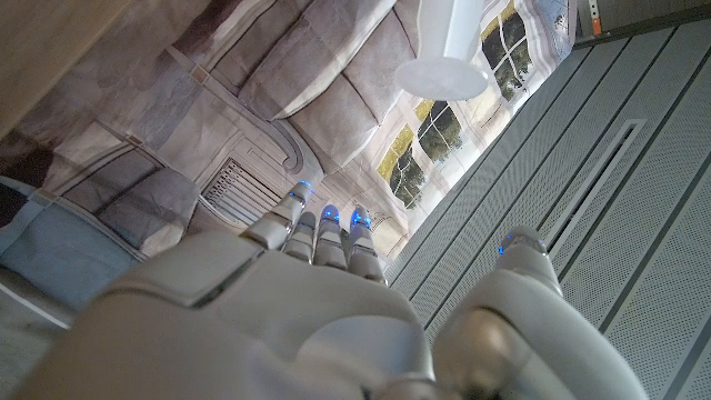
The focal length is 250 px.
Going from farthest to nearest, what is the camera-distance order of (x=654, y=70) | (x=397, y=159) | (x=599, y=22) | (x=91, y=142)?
(x=599, y=22), (x=654, y=70), (x=397, y=159), (x=91, y=142)

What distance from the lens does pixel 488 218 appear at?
154.0 centimetres

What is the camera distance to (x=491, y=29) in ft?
2.53

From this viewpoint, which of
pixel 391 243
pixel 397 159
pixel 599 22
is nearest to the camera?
pixel 397 159

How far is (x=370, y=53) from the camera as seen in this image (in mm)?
563

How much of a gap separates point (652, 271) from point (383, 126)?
116.0 cm

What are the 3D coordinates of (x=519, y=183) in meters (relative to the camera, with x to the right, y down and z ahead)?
(0.981, -0.142, 1.529)

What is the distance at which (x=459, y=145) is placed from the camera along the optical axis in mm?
825

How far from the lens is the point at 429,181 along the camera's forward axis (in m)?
0.82

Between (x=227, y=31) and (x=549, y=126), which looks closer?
(x=227, y=31)

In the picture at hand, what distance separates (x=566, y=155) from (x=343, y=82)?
4.995ft

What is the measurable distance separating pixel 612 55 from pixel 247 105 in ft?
7.52

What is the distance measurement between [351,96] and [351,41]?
0.10 metres

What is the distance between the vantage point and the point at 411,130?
68.2cm

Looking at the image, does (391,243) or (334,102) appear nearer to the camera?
(334,102)

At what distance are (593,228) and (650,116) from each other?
65.5 cm

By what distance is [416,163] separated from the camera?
31.26 inches

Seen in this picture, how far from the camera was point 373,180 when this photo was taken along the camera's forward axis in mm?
649

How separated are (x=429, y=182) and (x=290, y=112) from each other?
488mm

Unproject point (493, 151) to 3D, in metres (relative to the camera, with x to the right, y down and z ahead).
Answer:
(0.964, -0.380, 1.788)

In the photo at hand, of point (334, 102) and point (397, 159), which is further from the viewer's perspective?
point (397, 159)

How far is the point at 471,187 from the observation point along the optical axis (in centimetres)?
174.0

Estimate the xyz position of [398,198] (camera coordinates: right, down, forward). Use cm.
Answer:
(11.4, -2.9, 73.9)
